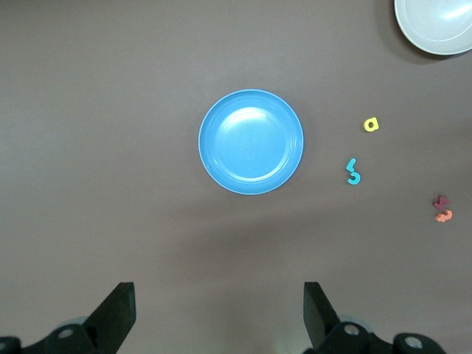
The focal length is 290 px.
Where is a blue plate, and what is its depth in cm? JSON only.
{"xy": [251, 133], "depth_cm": 55.1}
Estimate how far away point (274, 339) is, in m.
0.641
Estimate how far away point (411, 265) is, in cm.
59.9
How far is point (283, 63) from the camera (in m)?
0.533
